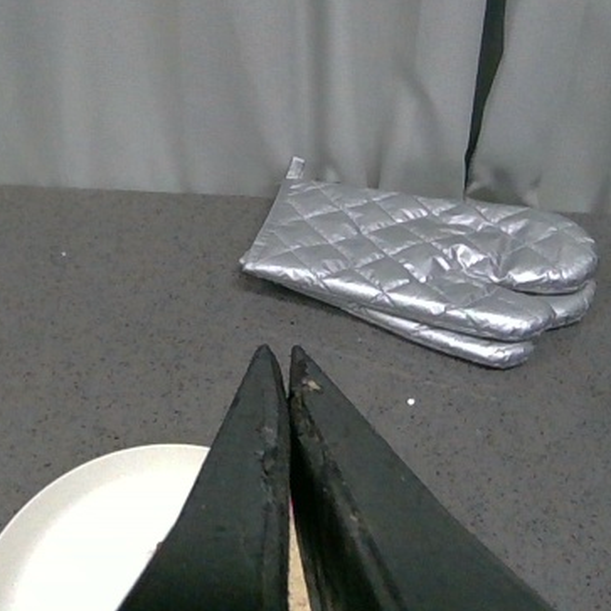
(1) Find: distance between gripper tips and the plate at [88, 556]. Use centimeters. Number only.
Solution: 29.5
